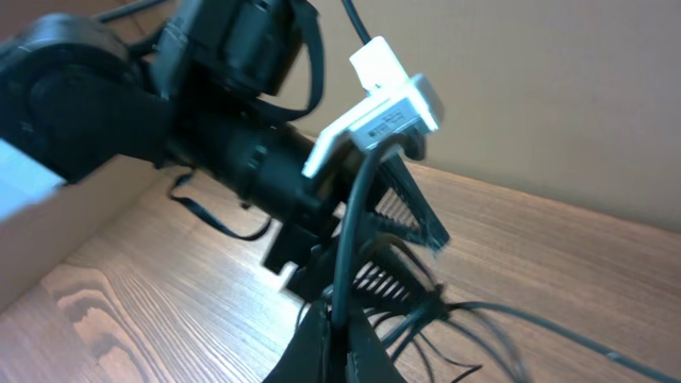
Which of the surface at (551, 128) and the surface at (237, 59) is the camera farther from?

surface at (551, 128)

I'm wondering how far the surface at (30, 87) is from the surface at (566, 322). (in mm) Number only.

599

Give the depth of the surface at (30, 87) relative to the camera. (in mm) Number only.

150

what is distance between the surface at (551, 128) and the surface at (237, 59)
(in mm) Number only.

515

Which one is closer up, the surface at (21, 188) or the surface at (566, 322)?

surface at (21, 188)

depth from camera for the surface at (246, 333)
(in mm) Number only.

576

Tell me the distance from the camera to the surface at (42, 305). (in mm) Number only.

736

